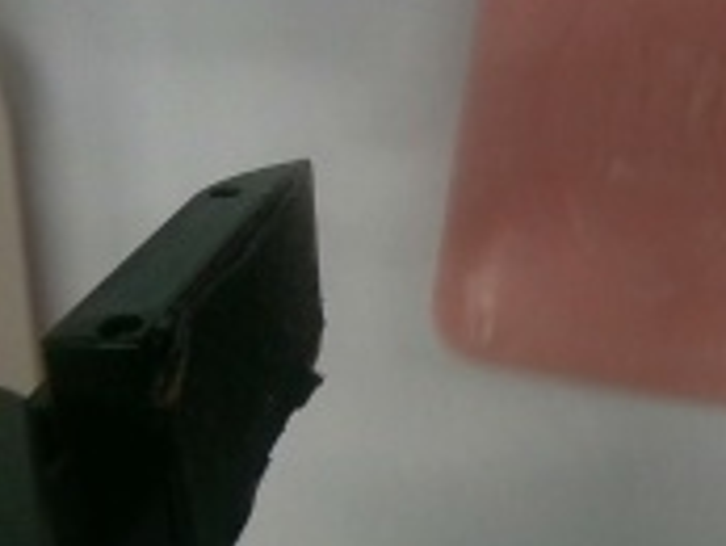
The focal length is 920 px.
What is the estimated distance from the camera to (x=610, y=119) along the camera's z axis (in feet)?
0.36

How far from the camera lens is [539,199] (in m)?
0.12

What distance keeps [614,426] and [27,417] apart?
0.10m

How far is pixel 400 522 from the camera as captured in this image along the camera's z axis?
0.16 metres

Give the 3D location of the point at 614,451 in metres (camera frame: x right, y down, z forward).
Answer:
(0.043, 0.030, 0.153)

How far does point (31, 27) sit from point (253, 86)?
0.118ft

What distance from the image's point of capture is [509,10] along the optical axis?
11.0 centimetres

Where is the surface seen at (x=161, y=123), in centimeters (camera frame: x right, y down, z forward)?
(-3.1, -2.4, 15.3)

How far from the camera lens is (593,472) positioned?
0.15 m

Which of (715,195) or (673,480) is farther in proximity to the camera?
(673,480)

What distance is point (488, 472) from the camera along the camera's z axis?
0.16 m

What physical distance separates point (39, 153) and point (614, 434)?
0.10 meters

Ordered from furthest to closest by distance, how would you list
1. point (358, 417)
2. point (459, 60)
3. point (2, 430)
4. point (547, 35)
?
1. point (358, 417)
2. point (459, 60)
3. point (547, 35)
4. point (2, 430)

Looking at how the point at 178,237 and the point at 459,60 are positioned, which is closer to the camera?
the point at 178,237

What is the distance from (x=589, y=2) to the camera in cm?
10.7

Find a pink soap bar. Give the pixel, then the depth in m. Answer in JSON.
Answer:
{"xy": [669, 170], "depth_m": 0.110}

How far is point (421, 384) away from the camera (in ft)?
0.51
